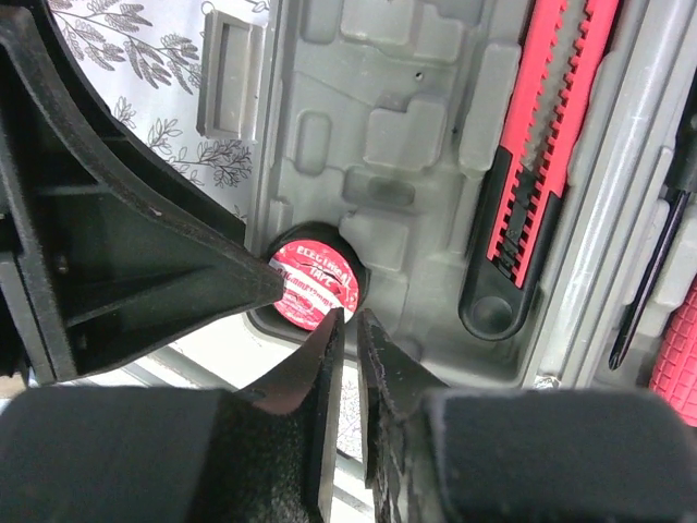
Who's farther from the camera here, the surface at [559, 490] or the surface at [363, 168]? The surface at [363, 168] sits farther back.
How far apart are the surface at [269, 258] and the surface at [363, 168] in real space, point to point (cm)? Estimated: 5.3 centimetres.
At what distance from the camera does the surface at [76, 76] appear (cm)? 13.0 centimetres, roughly.
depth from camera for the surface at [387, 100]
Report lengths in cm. Roughly 15.9 centimetres from the viewpoint.
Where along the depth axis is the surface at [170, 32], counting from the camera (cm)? Somewhere near 18.8 centimetres.
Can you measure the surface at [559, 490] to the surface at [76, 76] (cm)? ~16.0 centimetres
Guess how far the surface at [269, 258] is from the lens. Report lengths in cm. Around 17.6 centimetres.
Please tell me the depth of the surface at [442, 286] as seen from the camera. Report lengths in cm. Roughly 17.5 centimetres.
